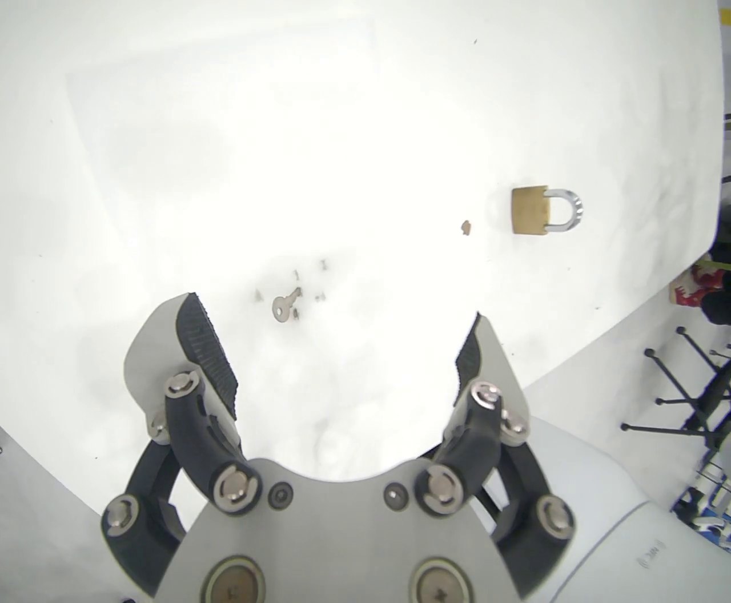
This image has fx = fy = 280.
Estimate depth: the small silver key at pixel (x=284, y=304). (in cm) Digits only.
22.0

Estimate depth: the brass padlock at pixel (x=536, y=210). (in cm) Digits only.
24.5

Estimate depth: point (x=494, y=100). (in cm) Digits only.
22.9

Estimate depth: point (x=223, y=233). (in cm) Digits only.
19.1

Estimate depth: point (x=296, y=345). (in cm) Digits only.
23.3

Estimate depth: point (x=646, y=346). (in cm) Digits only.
172.4

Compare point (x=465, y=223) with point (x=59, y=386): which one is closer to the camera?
point (x=59, y=386)

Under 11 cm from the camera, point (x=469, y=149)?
No.

